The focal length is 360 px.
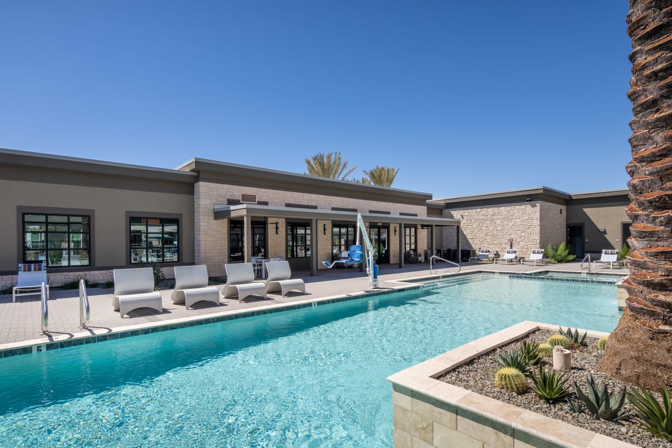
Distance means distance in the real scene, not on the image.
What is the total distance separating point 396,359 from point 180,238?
35.4ft

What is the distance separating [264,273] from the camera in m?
13.3

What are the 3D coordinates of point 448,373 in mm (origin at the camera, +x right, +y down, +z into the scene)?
(1068, 1412, 3396)

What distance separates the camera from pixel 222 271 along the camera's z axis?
45.9 ft

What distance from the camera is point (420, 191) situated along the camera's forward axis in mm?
22812

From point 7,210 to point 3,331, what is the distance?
652cm

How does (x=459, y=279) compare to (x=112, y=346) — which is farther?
(x=459, y=279)

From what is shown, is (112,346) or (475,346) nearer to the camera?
(475,346)

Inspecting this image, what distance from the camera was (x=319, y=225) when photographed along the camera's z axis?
702 inches

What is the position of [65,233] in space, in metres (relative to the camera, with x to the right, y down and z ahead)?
(-8.78, 0.30, 11.67)

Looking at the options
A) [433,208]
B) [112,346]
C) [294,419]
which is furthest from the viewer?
[433,208]

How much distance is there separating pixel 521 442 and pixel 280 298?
7561 mm

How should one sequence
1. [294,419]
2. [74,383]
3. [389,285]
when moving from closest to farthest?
[294,419], [74,383], [389,285]

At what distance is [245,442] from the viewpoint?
3.34 meters

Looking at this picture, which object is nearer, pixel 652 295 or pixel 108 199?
pixel 652 295

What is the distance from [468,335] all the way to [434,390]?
410 cm

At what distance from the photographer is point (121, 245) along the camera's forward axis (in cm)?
1255

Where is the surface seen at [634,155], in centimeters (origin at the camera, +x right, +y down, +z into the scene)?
(272, -62, 327)

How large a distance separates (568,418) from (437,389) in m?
0.90

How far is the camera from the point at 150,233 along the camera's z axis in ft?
43.3

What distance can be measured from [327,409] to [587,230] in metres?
23.9

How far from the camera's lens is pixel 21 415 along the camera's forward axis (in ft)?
12.6

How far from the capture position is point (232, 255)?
14.6m
